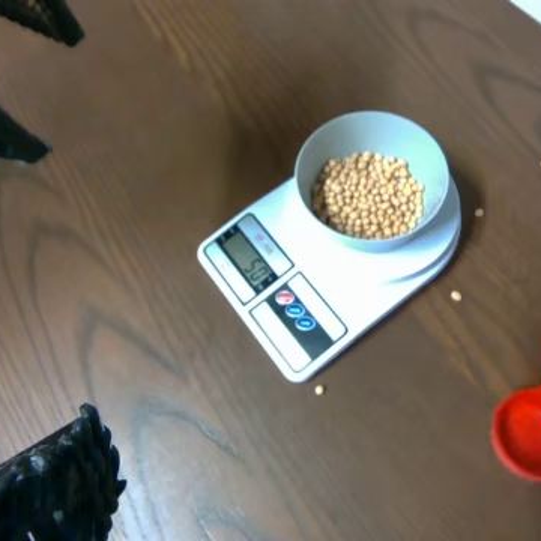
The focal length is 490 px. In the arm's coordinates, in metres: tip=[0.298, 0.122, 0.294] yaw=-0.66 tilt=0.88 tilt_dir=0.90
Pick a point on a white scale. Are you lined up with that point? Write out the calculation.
White scale: at (313, 290)
Where the gripper would land if lowered vertically: (329, 488)
Offset right in the picture ≈ -0.017 m
Offset up in the picture ≈ 0.150 m
Picture right, in the arm's axes = (cos(yaw), sin(yaw)) = (cos(-0.66), sin(-0.66)) = (0.790, -0.613)
Picture up, in the arm's axes = (-sin(yaw), cos(yaw)) = (0.613, 0.790)
Move = offset right × picture right + offset up × picture up = -0.017 × (0.790, -0.613) + 0.150 × (0.613, 0.790) = (0.079, 0.129) m
Target = tip + move = (0.298, 0.122) + (0.079, 0.129) = (0.377, 0.251) m
Distance to move = √(0.079² + 0.129²) = 0.151 m
Lined up (within 0.02 m)? 0.151 ≥ 0.02, so no
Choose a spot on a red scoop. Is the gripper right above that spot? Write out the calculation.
Red scoop: at (540, 442)
Where the gripper would land if lowered vertically: (329, 488)
Offset right in the picture ≈ 0.158 m
Offset up in the picture ≈ 0.033 m
Picture right, in the arm's axes = (cos(yaw), sin(yaw)) = (cos(-0.66), sin(-0.66)) = (0.790, -0.613)
Picture up, in the arm's axes = (-sin(yaw), cos(yaw)) = (0.613, 0.790)
Move = offset right × picture right + offset up × picture up = 0.158 × (0.790, -0.613) + 0.033 × (0.613, 0.790) = (0.145, -0.071) m
Target = tip + move = (0.298, 0.122) + (0.145, -0.071) = (0.443, 0.051) m
Distance to move = √(0.145² + (-0.071)²) = 0.161 m
Lined up (within 0.02 m)? 0.161 ≥ 0.02, so no
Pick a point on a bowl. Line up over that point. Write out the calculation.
Bowl: at (379, 132)
Where the gripper would land if lowered vertically: (329, 488)
Offset right in the picture ≈ 0.037 m
Offset up in the picture ≈ 0.273 m
Picture right, in the arm's axes = (cos(yaw), sin(yaw)) = (cos(-0.66), sin(-0.66)) = (0.790, -0.613)
Picture up, in the arm's axes = (-sin(yaw), cos(yaw)) = (0.613, 0.790)
Move = offset right × picture right + offset up × picture up = 0.037 × (0.790, -0.613) + 0.273 × (0.613, 0.790) = (0.197, 0.193) m
Target = tip + move = (0.298, 0.122) + (0.197, 0.193) = (0.495, 0.315) m
Distance to move = √(0.197² + 0.193²) = 0.276 m
Lined up before moving (within 0.02 m)? 0.276 ≥ 0.02, so no
